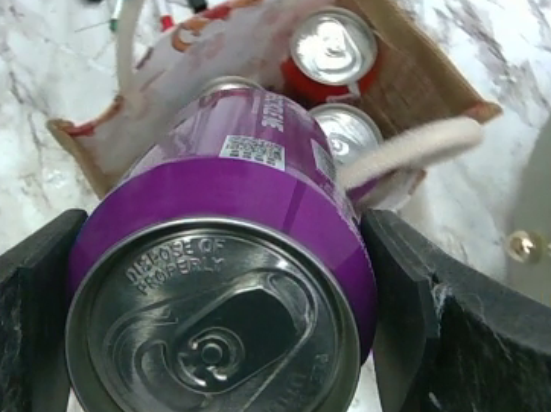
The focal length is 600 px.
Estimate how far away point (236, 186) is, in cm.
10.9
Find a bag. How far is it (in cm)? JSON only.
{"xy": [236, 38], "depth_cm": 38.2}
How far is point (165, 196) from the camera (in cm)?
10.8
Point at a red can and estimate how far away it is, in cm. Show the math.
Pixel: (331, 64)
Endpoints: (330, 8), (330, 101)
Apparent size = 101 − 8 = 93 px
Physical size ≈ 6.1 cm
Distance = focal length × physical size ÷ apparent size = 600 × 6.1 ÷ 93 = 39.4 cm
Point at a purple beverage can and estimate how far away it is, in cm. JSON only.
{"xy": [222, 288], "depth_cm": 10.2}
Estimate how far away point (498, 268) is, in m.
0.460
